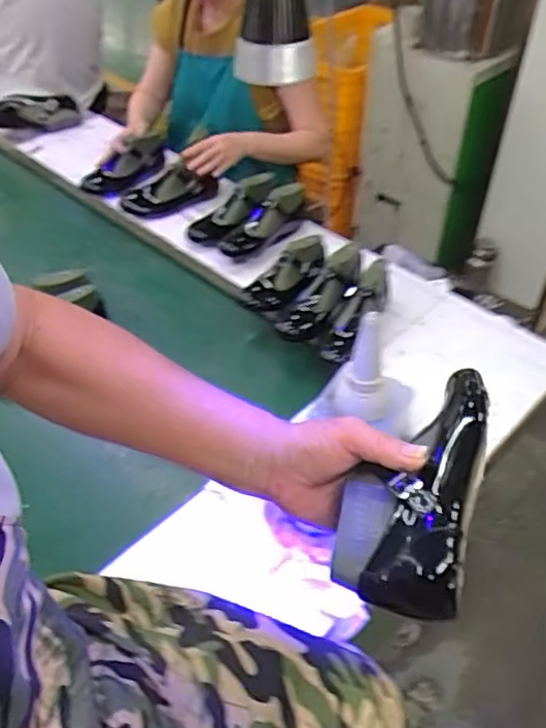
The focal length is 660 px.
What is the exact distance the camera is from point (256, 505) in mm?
883

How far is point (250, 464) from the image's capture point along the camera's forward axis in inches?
19.76

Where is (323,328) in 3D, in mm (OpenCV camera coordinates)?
(82, -57, 1062)

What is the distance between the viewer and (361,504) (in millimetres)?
475

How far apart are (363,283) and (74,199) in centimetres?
84.4

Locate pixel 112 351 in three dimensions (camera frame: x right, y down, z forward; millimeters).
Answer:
(-126, -10, 516)

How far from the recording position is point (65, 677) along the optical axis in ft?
1.296

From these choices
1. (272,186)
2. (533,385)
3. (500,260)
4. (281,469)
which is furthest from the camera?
(500,260)

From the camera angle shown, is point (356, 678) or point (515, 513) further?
point (515, 513)

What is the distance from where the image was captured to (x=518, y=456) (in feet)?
5.938

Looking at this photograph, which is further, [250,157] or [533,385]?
[250,157]

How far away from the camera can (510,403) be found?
100.9 cm

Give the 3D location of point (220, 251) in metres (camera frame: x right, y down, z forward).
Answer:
(-0.100, -0.216, 1.267)

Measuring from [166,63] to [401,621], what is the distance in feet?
4.901

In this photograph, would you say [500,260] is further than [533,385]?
Yes

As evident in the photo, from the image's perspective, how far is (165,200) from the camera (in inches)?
56.61

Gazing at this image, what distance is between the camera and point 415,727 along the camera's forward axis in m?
1.367

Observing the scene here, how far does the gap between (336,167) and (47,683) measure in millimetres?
2154

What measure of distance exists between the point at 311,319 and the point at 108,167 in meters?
0.670

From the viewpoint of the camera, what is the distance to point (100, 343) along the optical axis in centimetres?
51.4

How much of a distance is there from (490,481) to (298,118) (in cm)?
104.1

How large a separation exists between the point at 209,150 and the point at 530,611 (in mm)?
1254

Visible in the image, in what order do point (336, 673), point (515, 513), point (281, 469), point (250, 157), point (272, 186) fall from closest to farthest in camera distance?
point (281, 469) < point (336, 673) < point (272, 186) < point (250, 157) < point (515, 513)
